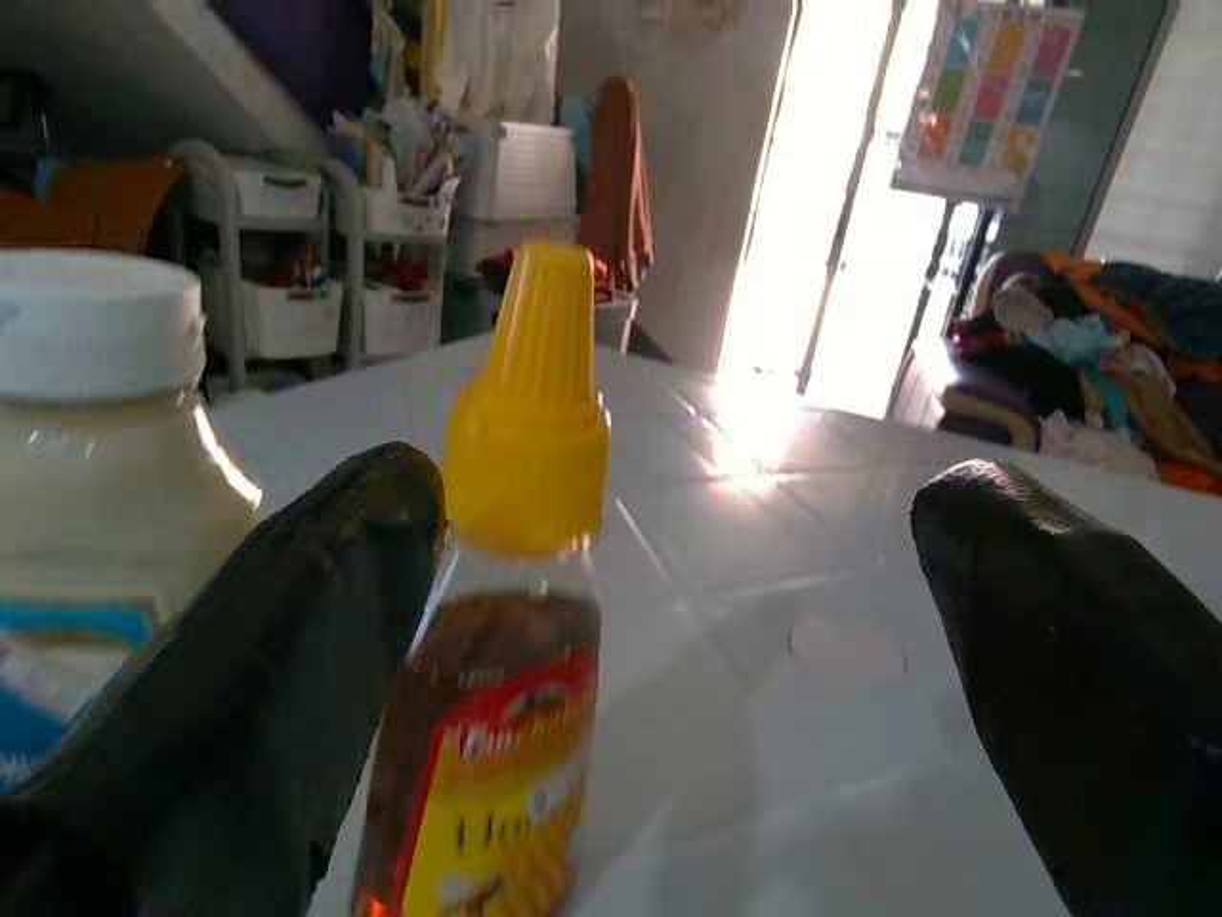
If a printed copy of the photo were rotated by 180 degrees once, where would the jar be, left or right?
right

Would the jar be in the half of this photo touching the neighbouring image if the neighbour went on the left?
yes

If the image is covered over from the top downward, is the yellow-capped bottle at [478, 791] hidden before the jar?
no

